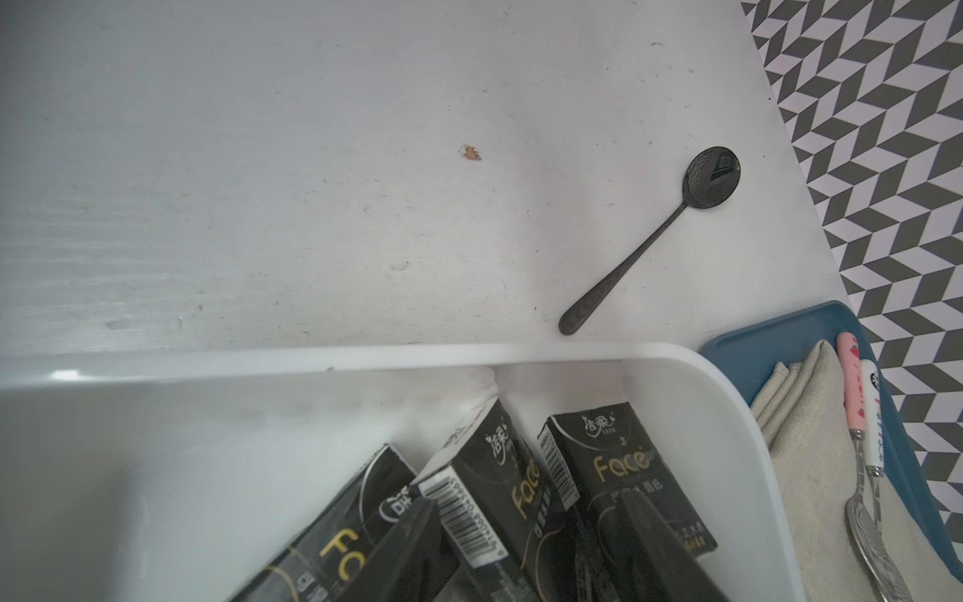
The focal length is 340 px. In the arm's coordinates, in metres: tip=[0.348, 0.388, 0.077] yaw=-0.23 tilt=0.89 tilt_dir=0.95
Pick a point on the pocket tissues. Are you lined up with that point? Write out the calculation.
Pocket tissues: at (620, 469)
Spot straight below the gripper: (447, 482)
Error right in the picture ≈ 0.046 m
Error up in the picture ≈ 0.008 m
Picture right, in the arm's axes = (cos(yaw), sin(yaw)) = (cos(-0.23), sin(-0.23)) = (0.974, -0.228)
Picture up, in the arm's axes = (-sin(yaw), cos(yaw)) = (0.228, 0.974)
Move = error right * picture right + error up * picture up = 0.046 * (0.974, -0.228) + 0.008 * (0.228, 0.974) = (0.047, -0.003) m
Goal = tip + move = (0.348, 0.388) + (0.047, -0.003) = (0.395, 0.385) m
Distance to move = sqrt(0.047^2 + (-0.003)^2) = 0.047 m
Lined up (within 0.02 m)? 0.047 >= 0.02, so no
